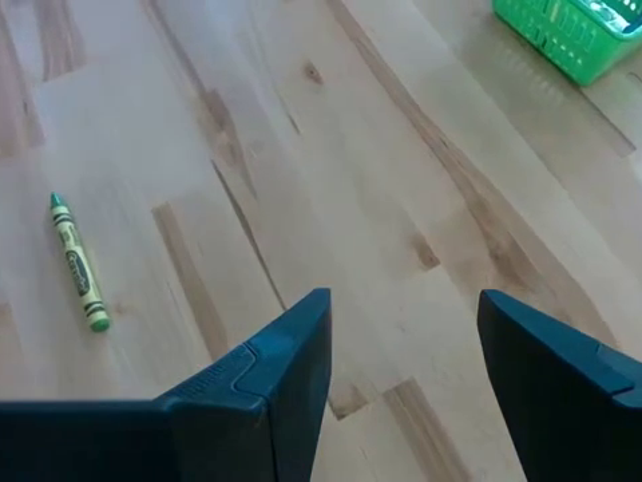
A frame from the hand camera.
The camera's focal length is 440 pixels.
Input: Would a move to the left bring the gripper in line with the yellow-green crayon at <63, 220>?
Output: Yes
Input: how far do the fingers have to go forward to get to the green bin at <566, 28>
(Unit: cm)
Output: 19.0 cm
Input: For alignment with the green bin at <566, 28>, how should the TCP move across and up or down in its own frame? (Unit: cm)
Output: 10.3 cm right and 8.2 cm up
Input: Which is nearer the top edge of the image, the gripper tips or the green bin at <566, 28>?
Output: The green bin at <566, 28>
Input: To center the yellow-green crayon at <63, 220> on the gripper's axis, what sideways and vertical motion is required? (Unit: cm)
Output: 19.0 cm left and 2.2 cm down
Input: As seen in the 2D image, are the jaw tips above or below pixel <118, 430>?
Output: Above
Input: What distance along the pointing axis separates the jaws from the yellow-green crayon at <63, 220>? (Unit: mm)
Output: 141 mm
